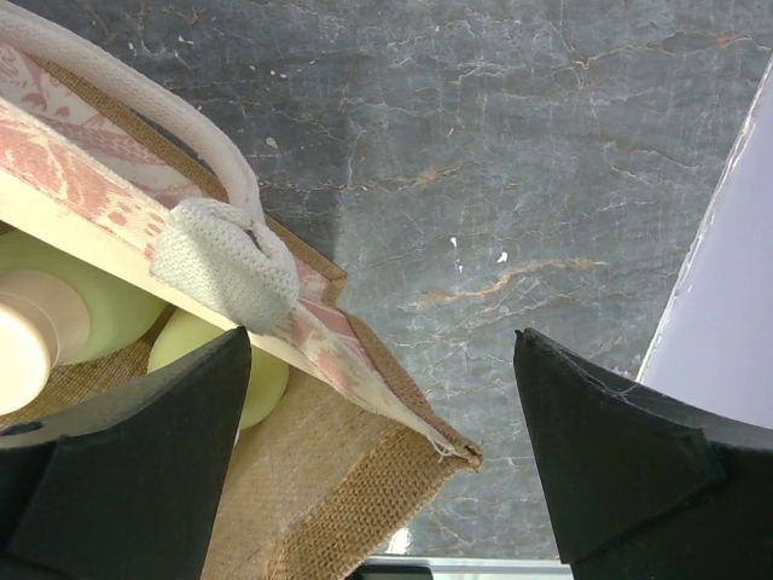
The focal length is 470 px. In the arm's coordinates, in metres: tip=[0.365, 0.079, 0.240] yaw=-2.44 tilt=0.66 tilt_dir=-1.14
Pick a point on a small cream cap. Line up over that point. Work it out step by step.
Small cream cap: at (44, 317)
Going straight down, the gripper lands at: (322, 239)
Gap right in the picture ≈ -0.121 m
Gap up in the picture ≈ -0.001 m
Picture right, in the arm's axes = (cos(yaw), sin(yaw)) = (cos(-2.44), sin(-2.44)) = (-0.764, -0.645)
Picture up, in the arm's axes = (-sin(yaw), cos(yaw)) = (0.645, -0.764)
Move = gap right × picture right + gap up × picture up = -0.121 × (-0.764, -0.645) + (-0.001) × (0.645, -0.764) = (0.092, 0.079) m
Goal = tip + move = (0.365, 0.079) + (0.092, 0.079) = (0.457, 0.158) m
Length of the move = √(0.092² + 0.079²) = 0.121 m
Lined up already (within 0.02 m)? 0.121 ≥ 0.02, so no
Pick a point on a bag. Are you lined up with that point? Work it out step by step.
Bag: at (353, 452)
Going straight down, the gripper lands at: (322, 239)
Gap right in the picture ≈ -0.007 m, ignoring height (the point only appears right of the landing spot because of the viewpoint)
Gap up in the picture ≈ -0.049 m
Picture right, in the arm's axes = (cos(yaw), sin(yaw)) = (cos(-2.44), sin(-2.44)) = (-0.764, -0.645)
Picture up, in the arm's axes = (-sin(yaw), cos(yaw)) = (0.645, -0.764)
Move = gap right × picture right + gap up × picture up = -0.007 × (-0.764, -0.645) + (-0.049) × (0.645, -0.764) = (-0.026, 0.042) m
Goal = tip + move = (0.365, 0.079) + (-0.026, 0.042) = (0.339, 0.121) m
Length of the move = √((-0.026)² + 0.042²) = 0.049 m
Lined up (within 0.02 m)? 0.049 ≥ 0.02, so no
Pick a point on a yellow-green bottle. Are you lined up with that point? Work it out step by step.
Yellow-green bottle: at (186, 331)
Going straight down, the gripper lands at: (322, 239)
Gap right in the picture ≈ -0.083 m
Gap up in the picture ≈ -0.032 m
Picture right, in the arm's axes = (cos(yaw), sin(yaw)) = (cos(-2.44), sin(-2.44)) = (-0.764, -0.645)
Picture up, in the arm's axes = (-sin(yaw), cos(yaw)) = (0.645, -0.764)
Move = gap right × picture right + gap up × picture up = -0.083 × (-0.764, -0.645) + (-0.032) × (0.645, -0.764) = (0.043, 0.078) m
Goal = tip + move = (0.365, 0.079) + (0.043, 0.078) = (0.408, 0.157) m
Length of the move = √(0.043² + 0.078²) = 0.089 m
Lined up (within 0.02 m)? 0.089 ≥ 0.02, so no
